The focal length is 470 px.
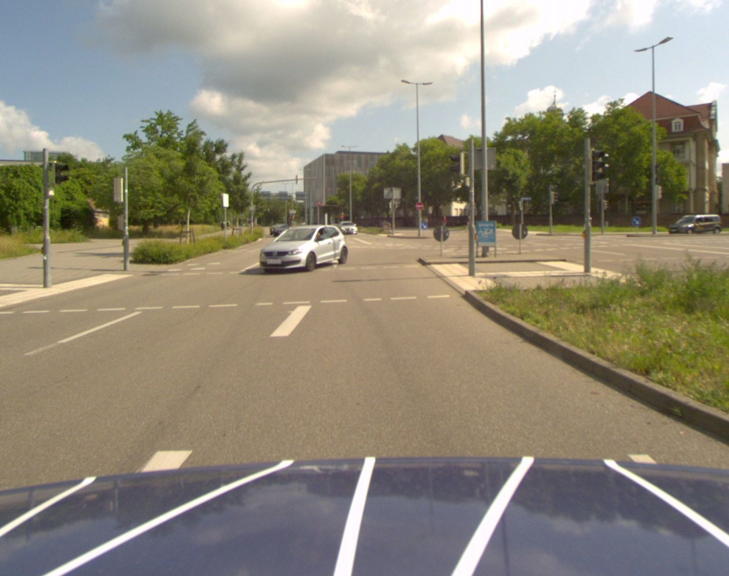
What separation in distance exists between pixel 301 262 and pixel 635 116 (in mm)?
68199

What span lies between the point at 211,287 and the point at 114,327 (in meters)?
4.57

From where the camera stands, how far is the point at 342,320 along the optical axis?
312 inches

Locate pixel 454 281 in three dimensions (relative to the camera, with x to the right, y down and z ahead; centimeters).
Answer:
(228, -22, 1184)

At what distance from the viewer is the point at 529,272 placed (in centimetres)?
1312

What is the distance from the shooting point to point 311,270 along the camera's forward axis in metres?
14.6

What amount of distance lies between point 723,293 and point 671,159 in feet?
233

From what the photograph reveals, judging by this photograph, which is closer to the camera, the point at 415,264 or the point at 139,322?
the point at 139,322

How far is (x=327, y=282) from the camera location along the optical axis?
12.6 metres

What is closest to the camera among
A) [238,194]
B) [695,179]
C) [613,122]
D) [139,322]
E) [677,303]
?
[677,303]

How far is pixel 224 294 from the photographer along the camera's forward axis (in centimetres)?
1117

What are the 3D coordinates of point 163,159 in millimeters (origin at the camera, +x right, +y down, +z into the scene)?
(-17141, -11079, 39025)

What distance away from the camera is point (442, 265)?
15.0 metres

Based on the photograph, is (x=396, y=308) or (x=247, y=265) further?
(x=247, y=265)

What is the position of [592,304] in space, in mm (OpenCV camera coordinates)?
(3532, 230, 7294)

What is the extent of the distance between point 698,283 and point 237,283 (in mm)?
10464

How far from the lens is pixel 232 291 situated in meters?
11.9

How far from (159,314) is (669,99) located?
92.9 m

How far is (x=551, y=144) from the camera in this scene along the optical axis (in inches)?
2869

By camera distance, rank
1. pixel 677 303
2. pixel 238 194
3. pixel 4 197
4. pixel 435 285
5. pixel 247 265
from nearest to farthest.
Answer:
1. pixel 677 303
2. pixel 435 285
3. pixel 247 265
4. pixel 238 194
5. pixel 4 197

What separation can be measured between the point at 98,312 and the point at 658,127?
73.7 metres

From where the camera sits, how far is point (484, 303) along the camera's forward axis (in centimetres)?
787
